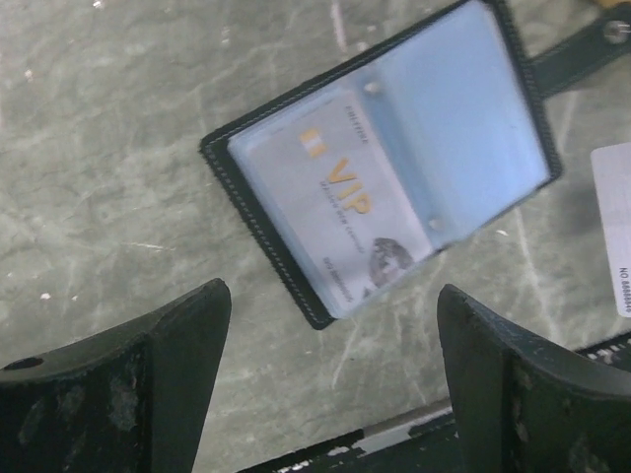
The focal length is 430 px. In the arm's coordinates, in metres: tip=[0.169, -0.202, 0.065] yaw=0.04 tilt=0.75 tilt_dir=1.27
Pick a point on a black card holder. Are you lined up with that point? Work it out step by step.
Black card holder: at (543, 74)
Going straight down, the gripper lands at: (306, 259)
Gap right in the picture ≈ 0.122 m
Gap up in the picture ≈ 0.088 m
Picture right, in the arm's axes = (cos(yaw), sin(yaw)) = (cos(0.04), sin(0.04)) = (0.999, 0.040)
Picture up, in the arm's axes = (-sin(yaw), cos(yaw)) = (-0.040, 0.999)
Move = gap right × picture right + gap up × picture up = 0.122 × (0.999, 0.040) + 0.088 × (-0.040, 0.999) = (0.118, 0.093) m
New position = tip + move = (0.169, -0.202) + (0.118, 0.093) = (0.287, -0.109) m
Length of the move = √(0.118² + 0.093²) = 0.150 m
Lined up (within 0.02 m)? 0.150 ≥ 0.02, so no
